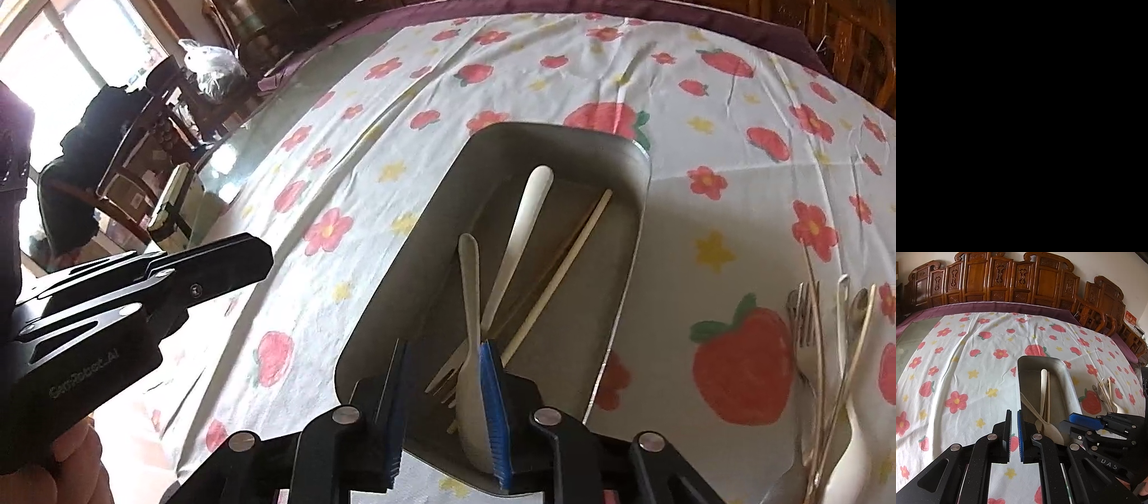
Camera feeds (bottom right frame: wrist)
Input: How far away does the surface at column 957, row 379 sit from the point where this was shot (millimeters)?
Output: 270
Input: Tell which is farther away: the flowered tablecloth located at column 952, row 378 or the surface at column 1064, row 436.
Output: flowered tablecloth located at column 952, row 378
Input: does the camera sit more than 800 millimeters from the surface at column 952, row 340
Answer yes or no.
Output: no
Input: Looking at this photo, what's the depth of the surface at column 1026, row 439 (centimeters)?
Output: 8
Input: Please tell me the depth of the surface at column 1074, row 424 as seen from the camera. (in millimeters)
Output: 138
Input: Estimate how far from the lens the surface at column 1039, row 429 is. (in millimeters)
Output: 224
